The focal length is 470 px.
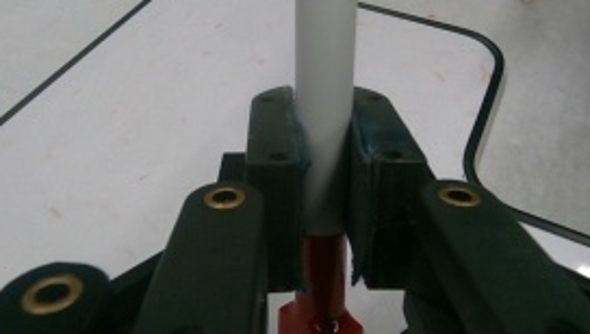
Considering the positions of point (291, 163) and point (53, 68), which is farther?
point (53, 68)

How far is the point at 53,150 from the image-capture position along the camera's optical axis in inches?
6.40

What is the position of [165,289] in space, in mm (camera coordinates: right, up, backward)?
(-15, -15, -56)

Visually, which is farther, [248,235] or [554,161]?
[554,161]

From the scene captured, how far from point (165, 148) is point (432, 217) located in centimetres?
11.3

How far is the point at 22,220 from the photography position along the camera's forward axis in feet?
0.48

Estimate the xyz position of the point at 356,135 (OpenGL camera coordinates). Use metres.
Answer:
(0.011, 0.006, -0.088)

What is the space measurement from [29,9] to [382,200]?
0.22m

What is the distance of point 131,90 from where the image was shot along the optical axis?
18.0cm

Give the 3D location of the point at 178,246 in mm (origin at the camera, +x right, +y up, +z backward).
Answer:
(-16, -11, -63)

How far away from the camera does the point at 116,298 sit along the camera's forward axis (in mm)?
63

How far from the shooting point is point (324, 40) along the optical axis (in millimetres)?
84

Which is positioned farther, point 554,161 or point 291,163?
point 554,161

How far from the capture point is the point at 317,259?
0.10 m

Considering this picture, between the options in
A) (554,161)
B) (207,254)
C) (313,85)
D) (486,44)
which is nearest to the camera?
(207,254)

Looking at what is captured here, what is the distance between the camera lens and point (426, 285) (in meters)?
0.08

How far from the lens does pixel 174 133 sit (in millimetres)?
166

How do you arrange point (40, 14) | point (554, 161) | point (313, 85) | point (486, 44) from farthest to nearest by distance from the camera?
point (40, 14) > point (486, 44) > point (554, 161) > point (313, 85)

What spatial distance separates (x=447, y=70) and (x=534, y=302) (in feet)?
0.47

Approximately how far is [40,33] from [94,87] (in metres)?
0.06

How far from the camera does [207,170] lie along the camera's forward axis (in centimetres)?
15.5

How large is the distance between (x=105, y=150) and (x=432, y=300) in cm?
12.7

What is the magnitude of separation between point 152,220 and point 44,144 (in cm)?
5.5
